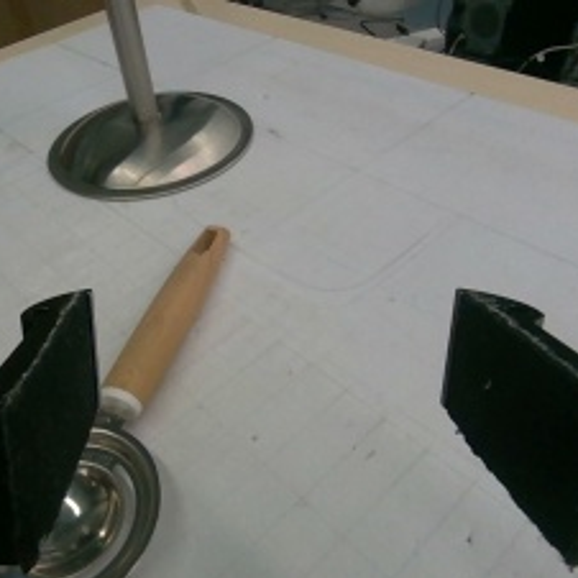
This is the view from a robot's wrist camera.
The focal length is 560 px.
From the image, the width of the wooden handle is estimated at 2cm.
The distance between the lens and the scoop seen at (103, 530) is 19cm.
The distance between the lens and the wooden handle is 24cm.
